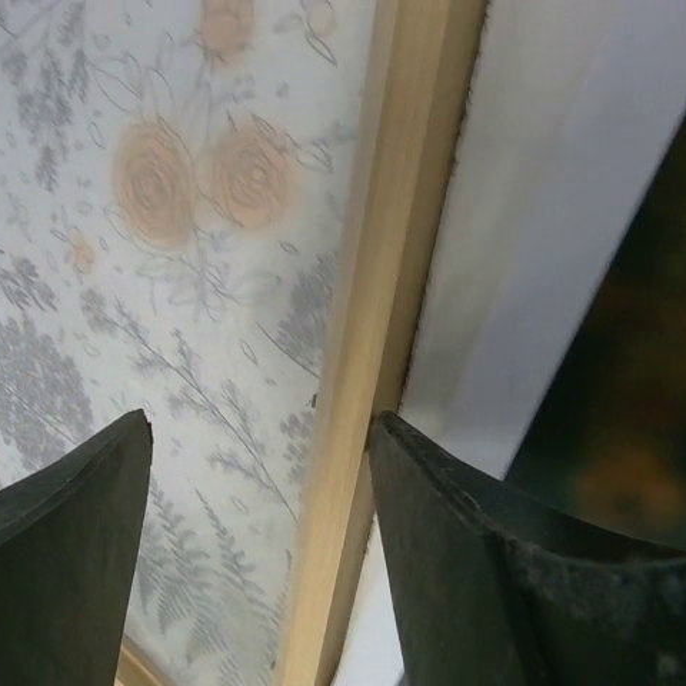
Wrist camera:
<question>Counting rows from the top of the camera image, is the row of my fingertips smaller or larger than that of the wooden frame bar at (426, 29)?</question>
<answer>Larger.</answer>
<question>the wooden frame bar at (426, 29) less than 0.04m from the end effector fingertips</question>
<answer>No.</answer>
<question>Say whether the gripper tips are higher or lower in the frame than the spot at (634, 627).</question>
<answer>Higher.</answer>
